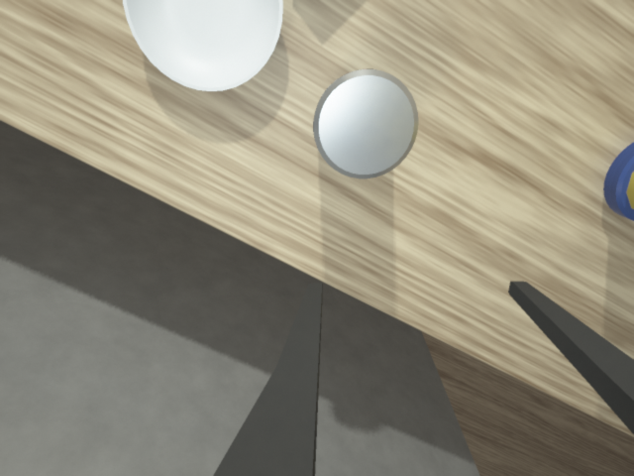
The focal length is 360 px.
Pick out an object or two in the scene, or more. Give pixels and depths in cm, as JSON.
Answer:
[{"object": "bowl", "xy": [206, 38], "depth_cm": 32.2}, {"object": "can", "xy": [366, 123], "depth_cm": 24.6}]

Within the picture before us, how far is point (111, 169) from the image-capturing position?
37.3cm

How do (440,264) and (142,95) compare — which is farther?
(440,264)

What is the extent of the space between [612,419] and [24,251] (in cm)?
98.5

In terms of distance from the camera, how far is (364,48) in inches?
12.84

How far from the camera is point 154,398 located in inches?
21.34

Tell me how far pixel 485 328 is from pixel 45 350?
61.2cm

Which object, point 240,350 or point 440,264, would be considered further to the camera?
point 240,350

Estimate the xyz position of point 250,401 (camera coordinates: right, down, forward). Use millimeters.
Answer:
(-118, 287, 626)

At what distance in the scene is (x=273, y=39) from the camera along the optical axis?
303 millimetres

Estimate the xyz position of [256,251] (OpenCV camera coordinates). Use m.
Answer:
(-0.189, 0.041, 1.103)

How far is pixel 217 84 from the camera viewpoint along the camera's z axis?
320 millimetres

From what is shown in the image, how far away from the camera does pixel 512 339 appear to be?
1.465ft

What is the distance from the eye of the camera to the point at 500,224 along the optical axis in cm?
38.9

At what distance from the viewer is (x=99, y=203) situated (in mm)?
893

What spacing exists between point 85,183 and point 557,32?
1030 millimetres

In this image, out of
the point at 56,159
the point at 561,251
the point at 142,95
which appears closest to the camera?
the point at 142,95

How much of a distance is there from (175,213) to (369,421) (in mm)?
758
